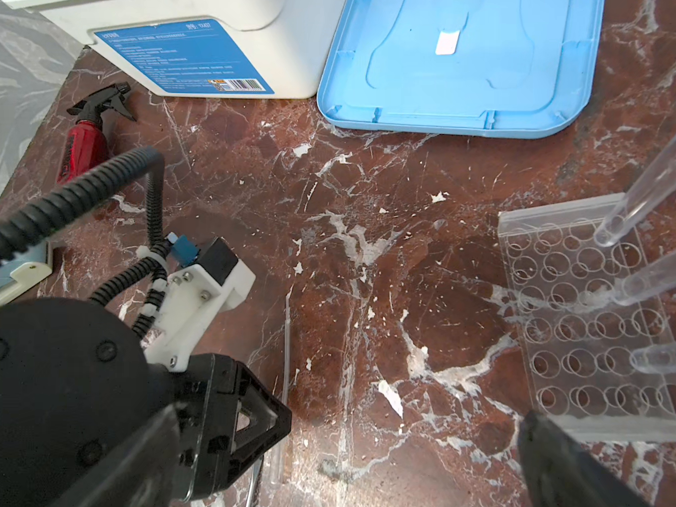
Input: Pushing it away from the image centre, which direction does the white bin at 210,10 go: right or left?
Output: Left
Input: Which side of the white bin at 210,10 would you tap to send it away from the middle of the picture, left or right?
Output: Right
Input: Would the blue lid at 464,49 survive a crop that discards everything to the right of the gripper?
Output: No
